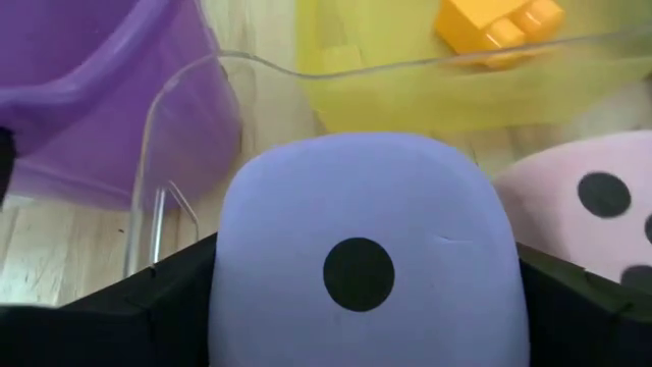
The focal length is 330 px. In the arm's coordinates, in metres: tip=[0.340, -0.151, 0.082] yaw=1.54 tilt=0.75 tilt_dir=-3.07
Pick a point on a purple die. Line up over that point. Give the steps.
Purple die: at (364, 270)
Where the gripper would land: (358, 241)
Gap right in the image ≈ 0.001 m
Gap up in the image ≈ -0.014 m
Image right, in the arm's axes = (cos(yaw), sin(yaw)) = (cos(1.54), sin(1.54)) = (0.031, 1.000)
Image up, in the arm's axes = (-sin(yaw), cos(yaw)) = (-1.000, 0.031)
Move = gap right · image right + gap up · image up = 0.001 · (0.031, 1.000) + (-0.014) · (-1.000, 0.031) = (0.014, 0.001) m
New position = tip + move = (0.340, -0.151) + (0.014, 0.001) = (0.354, -0.150) m
Length of the move = √(0.014² + 0.001²) = 0.014 m
Lined up already (within 0.02 m)? 0.014 < 0.02, so yes
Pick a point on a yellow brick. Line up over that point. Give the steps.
Yellow brick: at (500, 20)
Where the gripper would land: (358, 241)
Gap right in the image ≈ 0.095 m
Gap up in the image ≈ 0.151 m
Image right, in the arm's axes = (cos(yaw), sin(yaw)) = (cos(1.54), sin(1.54)) = (0.031, 1.000)
Image up, in the arm's axes = (-sin(yaw), cos(yaw)) = (-1.000, 0.031)
Move = gap right · image right + gap up · image up = 0.095 · (0.031, 1.000) + 0.151 · (-1.000, 0.031) = (-0.148, 0.100) m
New position = tip + move = (0.340, -0.151) + (-0.148, 0.100) = (0.192, -0.051) m
Length of the move = √((-0.148)² + 0.100²) = 0.179 m
Lined up already (within 0.02 m)? 0.179 ≥ 0.02, so no
